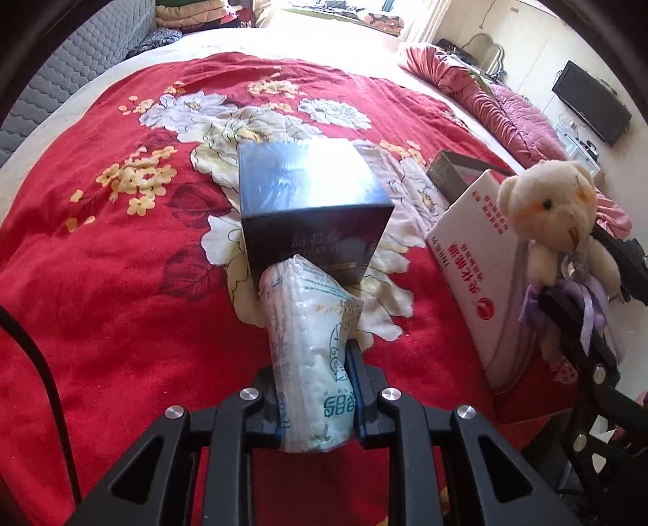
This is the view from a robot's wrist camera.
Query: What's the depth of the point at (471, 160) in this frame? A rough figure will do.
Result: roughly 27 cm
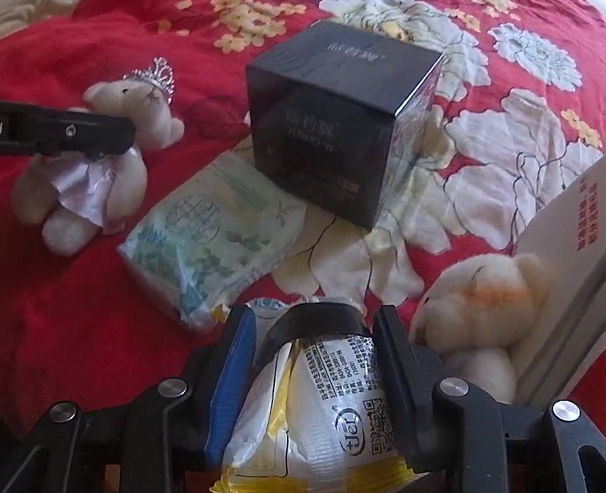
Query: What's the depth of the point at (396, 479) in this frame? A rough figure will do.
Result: roughly 8 cm
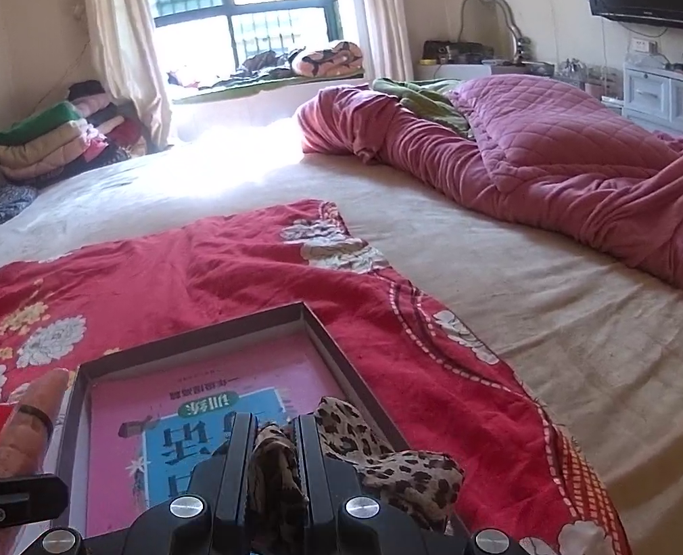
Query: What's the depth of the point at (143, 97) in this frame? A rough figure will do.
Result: roughly 225 cm
